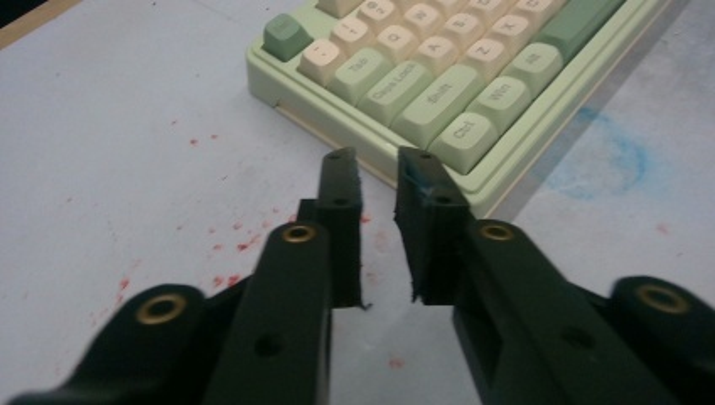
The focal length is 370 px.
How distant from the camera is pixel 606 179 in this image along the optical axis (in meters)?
0.15

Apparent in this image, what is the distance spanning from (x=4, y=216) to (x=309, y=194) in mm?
170

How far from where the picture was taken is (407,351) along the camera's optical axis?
0.419ft

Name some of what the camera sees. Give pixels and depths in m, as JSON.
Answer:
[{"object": "Ctrl key", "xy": [462, 137], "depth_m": 0.135}]

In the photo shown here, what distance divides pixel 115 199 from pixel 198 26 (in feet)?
0.47

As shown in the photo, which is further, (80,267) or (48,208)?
(48,208)

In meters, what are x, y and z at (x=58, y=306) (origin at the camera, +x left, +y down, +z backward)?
(0.133, 0.046, -0.161)

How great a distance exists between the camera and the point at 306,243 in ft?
0.25

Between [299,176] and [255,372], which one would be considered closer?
[255,372]

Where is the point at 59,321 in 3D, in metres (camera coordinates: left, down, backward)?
(0.129, 0.051, -0.157)

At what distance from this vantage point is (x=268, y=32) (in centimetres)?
17.2

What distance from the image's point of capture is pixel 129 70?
0.811 ft

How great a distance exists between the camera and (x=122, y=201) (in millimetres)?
187

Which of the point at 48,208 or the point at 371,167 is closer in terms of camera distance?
the point at 371,167

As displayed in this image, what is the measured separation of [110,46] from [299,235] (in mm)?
280

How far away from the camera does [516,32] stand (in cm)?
15.6

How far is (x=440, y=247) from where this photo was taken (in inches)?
3.42

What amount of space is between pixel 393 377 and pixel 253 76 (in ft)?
0.52
